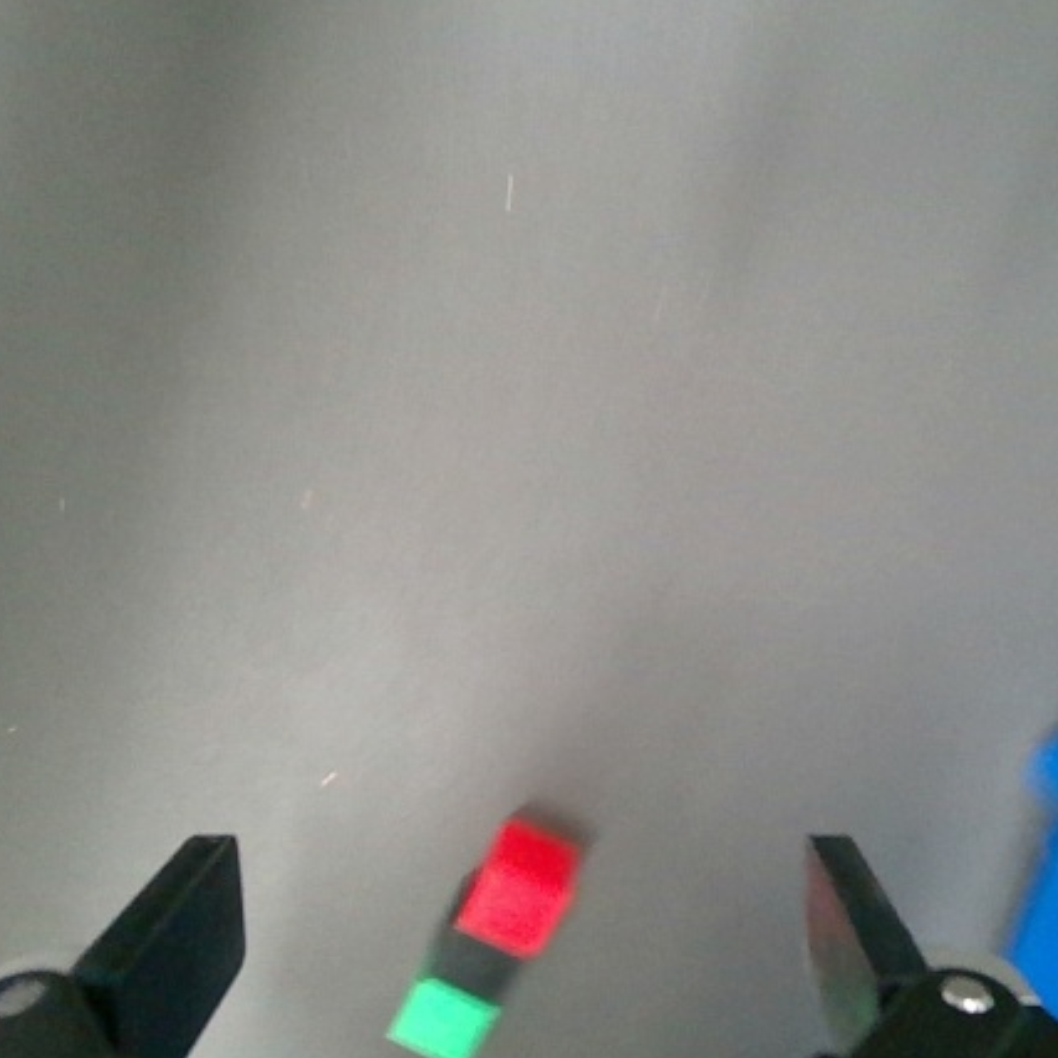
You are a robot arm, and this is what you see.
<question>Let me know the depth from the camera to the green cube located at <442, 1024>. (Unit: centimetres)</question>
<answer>Depth: 42.7 centimetres.</answer>
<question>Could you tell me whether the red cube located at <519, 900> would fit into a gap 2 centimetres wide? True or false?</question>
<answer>false</answer>
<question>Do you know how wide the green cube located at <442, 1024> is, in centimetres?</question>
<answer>About 3.9 centimetres across.</answer>
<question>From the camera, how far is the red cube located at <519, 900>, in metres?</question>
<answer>Close to 0.397 metres.</answer>
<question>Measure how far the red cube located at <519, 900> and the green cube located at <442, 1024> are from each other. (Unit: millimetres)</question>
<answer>They're about 82 millimetres apart.</answer>
